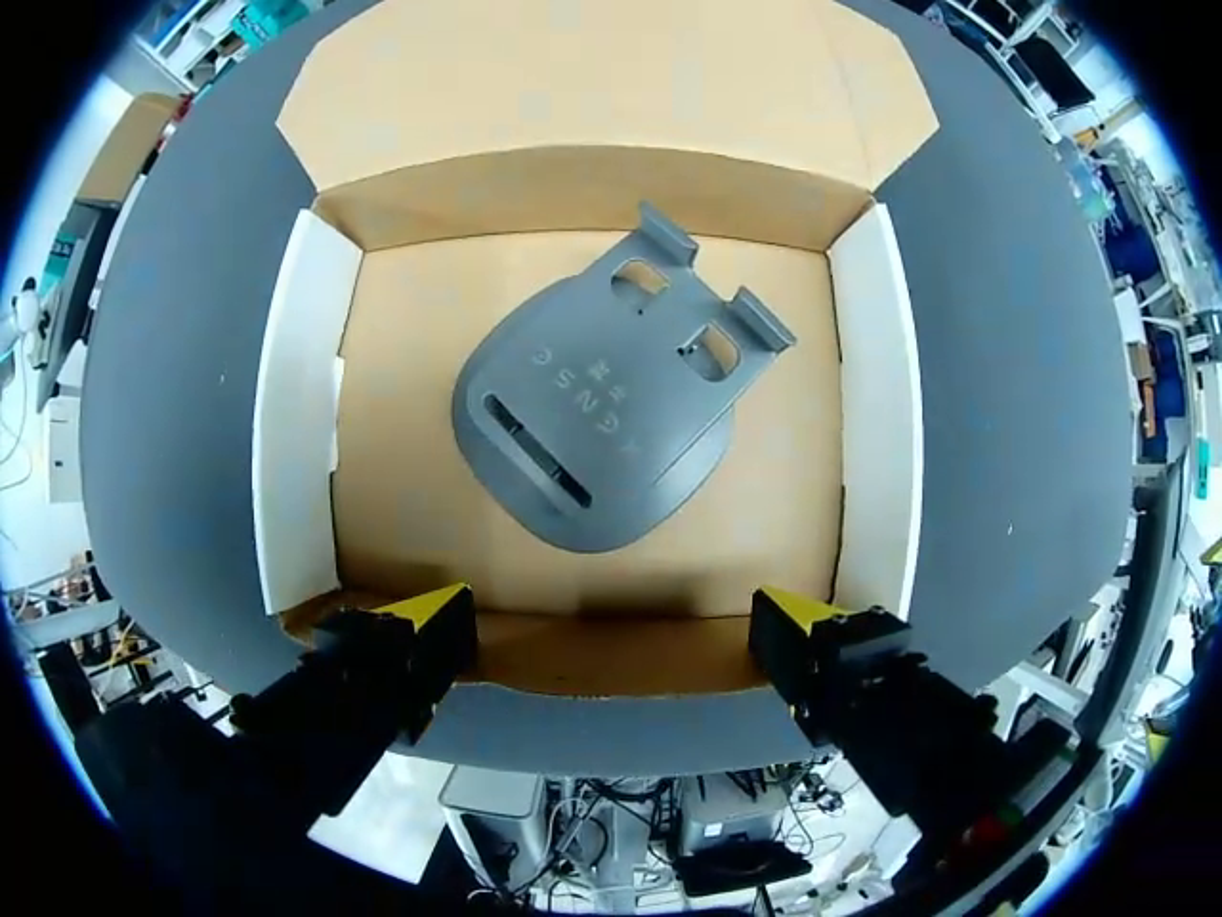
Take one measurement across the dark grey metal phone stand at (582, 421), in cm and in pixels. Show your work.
Physical span ≈ 9.3 cm
Endpoints: (501, 503), (713, 291)
Apparent span = √((713 - 501)² + (503 - 291)²) = 300 px
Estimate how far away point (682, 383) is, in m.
0.112
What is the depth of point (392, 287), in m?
0.129
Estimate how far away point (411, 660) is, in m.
0.066
